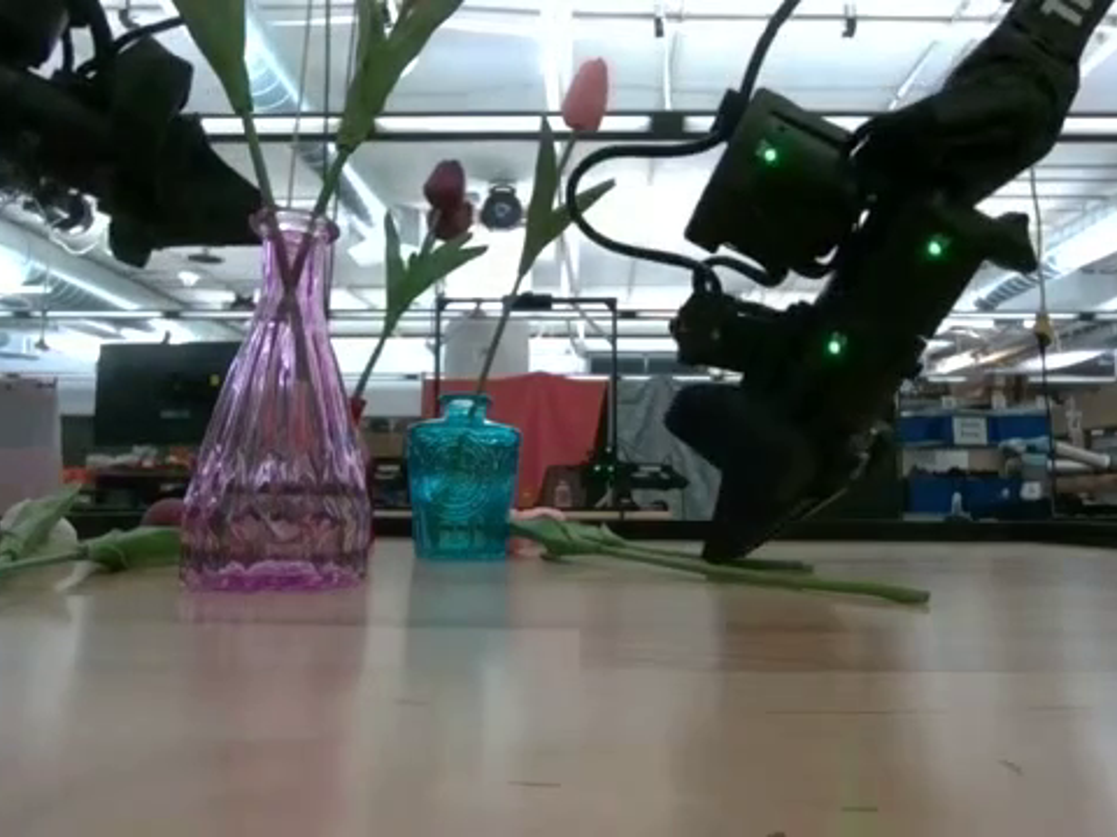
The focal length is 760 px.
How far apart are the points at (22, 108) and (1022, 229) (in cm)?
54.0
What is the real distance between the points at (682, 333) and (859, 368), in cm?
8.8
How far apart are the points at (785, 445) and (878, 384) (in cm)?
7.9
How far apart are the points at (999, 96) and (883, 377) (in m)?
0.129
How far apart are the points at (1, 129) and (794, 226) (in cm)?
45.1
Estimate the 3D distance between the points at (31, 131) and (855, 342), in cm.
47.6
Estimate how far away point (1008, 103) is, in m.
0.327
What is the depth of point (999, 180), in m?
0.343
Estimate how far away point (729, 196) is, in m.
0.343
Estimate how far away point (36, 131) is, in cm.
44.5
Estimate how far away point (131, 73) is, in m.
0.415
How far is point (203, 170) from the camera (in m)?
0.484
